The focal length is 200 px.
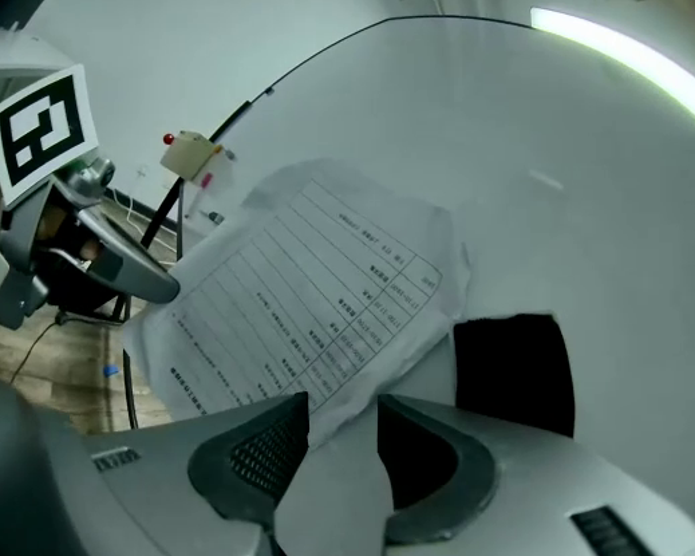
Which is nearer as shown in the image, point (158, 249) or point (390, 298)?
point (390, 298)

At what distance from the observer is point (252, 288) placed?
153mm

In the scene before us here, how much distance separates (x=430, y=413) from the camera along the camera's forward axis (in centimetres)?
6.5

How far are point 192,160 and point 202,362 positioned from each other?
570 millimetres

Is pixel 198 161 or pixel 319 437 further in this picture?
pixel 198 161

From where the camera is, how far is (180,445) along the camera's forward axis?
37mm

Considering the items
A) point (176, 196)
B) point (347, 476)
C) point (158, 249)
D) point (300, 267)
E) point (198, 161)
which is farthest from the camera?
point (158, 249)

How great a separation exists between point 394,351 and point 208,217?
364 mm

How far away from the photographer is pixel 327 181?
173 mm

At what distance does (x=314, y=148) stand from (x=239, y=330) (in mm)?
214

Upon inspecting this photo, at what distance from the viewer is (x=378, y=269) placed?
129 mm

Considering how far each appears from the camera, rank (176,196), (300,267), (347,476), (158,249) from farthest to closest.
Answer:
(158,249) → (176,196) → (300,267) → (347,476)

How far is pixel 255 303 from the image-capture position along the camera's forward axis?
0.15m

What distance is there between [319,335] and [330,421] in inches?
2.14

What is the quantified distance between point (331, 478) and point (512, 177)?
0.23 metres

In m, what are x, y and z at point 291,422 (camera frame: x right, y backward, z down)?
(-0.025, -0.075, 0.064)

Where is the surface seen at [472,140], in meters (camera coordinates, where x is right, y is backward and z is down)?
(0.101, -0.134, -0.113)

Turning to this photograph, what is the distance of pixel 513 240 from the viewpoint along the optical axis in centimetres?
10.0

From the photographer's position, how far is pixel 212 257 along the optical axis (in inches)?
6.19

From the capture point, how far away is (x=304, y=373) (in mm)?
123

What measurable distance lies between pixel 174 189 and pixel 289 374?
78.3 cm

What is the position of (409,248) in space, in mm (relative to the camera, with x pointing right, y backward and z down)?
(39, -126, -19)

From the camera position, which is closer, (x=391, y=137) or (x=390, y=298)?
(x=390, y=298)
